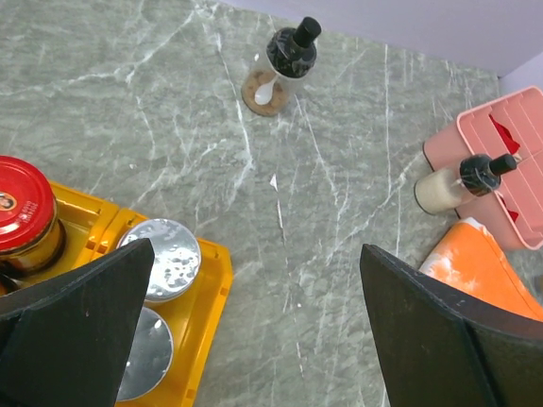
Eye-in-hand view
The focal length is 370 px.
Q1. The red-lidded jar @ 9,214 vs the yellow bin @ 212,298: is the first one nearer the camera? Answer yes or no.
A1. yes

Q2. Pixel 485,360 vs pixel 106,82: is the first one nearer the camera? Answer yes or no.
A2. yes

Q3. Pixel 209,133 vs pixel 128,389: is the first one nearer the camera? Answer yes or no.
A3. no

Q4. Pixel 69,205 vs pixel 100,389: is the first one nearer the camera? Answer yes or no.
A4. no

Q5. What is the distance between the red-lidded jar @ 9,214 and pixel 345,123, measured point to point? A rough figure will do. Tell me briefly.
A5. Best guess: 467 millimeters.

